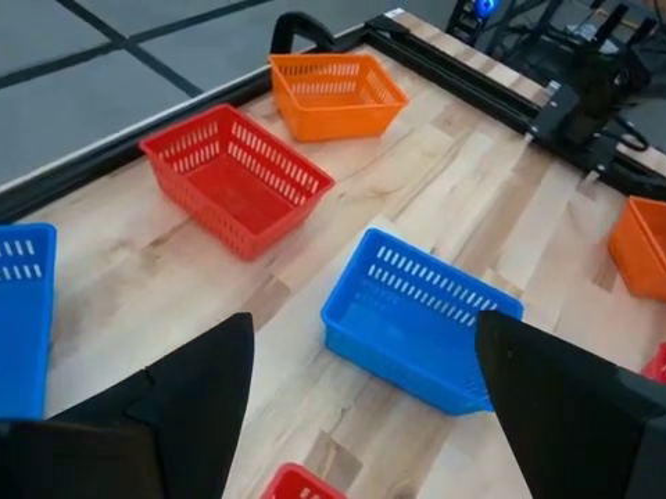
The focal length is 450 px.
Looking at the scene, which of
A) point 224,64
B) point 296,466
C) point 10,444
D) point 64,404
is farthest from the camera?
point 224,64

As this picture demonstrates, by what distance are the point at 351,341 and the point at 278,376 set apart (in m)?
0.067

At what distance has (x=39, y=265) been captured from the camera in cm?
34.6

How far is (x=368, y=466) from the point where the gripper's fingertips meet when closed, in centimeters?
26.9

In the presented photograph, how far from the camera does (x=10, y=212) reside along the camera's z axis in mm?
383

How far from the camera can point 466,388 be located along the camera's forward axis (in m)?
0.395

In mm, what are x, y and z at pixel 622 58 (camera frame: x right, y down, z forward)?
(365, -241, 572)

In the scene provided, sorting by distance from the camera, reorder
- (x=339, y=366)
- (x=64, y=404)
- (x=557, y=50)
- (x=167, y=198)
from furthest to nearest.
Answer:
(x=557, y=50)
(x=167, y=198)
(x=339, y=366)
(x=64, y=404)

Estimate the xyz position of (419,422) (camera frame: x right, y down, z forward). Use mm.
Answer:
(71, 143, 370)

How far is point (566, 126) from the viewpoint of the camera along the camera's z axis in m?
0.671

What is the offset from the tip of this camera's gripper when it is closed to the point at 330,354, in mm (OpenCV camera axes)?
(-10, 70, 277)

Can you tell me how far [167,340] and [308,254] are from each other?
0.520ft

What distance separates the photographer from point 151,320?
14.33 inches

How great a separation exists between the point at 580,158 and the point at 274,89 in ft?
1.496

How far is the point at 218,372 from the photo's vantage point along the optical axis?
8.0cm

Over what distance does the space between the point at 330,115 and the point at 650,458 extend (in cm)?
51.5

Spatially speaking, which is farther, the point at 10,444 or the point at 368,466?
the point at 368,466

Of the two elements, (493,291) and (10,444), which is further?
(493,291)

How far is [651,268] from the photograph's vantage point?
20.68 inches

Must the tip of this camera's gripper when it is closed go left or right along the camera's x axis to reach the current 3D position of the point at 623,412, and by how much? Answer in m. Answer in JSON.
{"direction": "right", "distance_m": 0.031}

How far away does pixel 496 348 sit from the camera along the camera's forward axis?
0.314ft

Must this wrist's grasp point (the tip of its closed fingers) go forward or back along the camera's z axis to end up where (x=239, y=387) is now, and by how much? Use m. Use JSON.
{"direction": "back", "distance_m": 0.018}

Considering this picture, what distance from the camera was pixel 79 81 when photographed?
5.952 ft

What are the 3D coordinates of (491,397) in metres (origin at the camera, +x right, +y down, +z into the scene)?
(0.035, 0.033, 0.100)

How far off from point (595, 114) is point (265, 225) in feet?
1.630

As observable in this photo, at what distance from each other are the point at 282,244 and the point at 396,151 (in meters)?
0.236

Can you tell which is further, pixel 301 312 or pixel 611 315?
pixel 611 315
